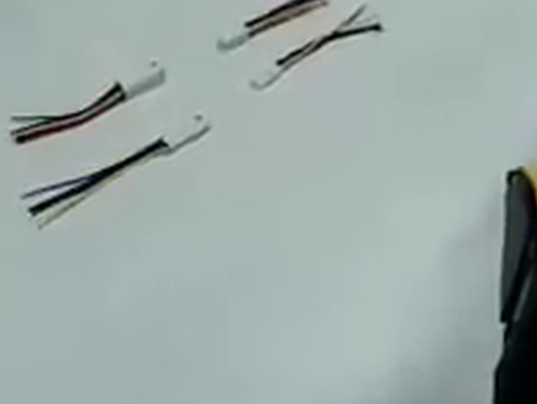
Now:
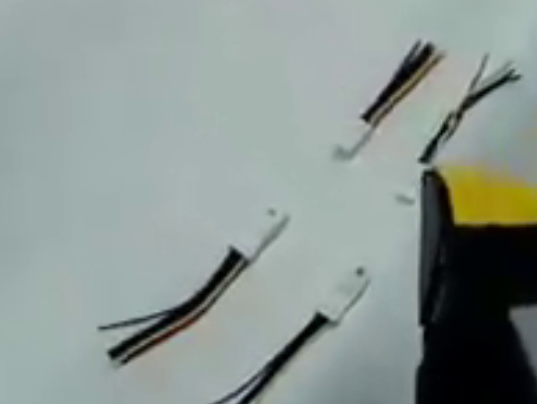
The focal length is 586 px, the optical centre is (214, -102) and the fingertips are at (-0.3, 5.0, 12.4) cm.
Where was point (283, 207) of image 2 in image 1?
[163, 64]
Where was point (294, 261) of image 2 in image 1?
[159, 103]
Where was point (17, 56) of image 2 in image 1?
out of view
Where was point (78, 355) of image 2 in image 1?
out of view
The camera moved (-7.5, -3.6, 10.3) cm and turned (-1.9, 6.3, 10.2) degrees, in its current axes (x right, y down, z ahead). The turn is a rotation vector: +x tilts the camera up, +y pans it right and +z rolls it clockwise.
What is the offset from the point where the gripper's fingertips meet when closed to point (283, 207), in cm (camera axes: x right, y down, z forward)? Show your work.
Match in image 1: (163, 64)
Lens distortion: noticeable, but triangulation still works here
Without the rotation = (163, 64) rotated by (1.9, -6.3, -10.2) degrees = (127, 57)
Parallax in x = 127 - 283 = -156 px
Pixels from centre = 127 - 214 = -87 px
Depth = (focal length * move right - pixels from centre * move ahead) / parallax = (586 * (-7.5) - (-87) * 10.3) / (-156) = (-4395 - (-896.1)) / (-156) = -3498.9 / (-156) = 22.4 cm
Right of the camera ≈ 2.9 cm
Down from the camera ≈ 13.2 cm
From the fingertips = (right, down, depth) - fingertips = (2.9, 13.2, 22.4) - (-0.3, 5.0, 12.4) = (3.2, 8.2, 10.0) cm
Would closing now pinch that exact spot? no
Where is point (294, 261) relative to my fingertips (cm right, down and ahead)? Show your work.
Match in image 1: (159, 103)
Lens distortion: too large to triangulate
Estimated depth ≈ 19.8 cm
Right of the camera ≈ 3.2 cm
Down from the camera ≈ 14.4 cm
From the fingertips = (right, down, depth) - fingertips = (3.2, 14.4, 19.8) - (-0.3, 5.0, 12.4) = (3.5, 9.4, 7.4) cm
Would closing now pinch that exact spot? no
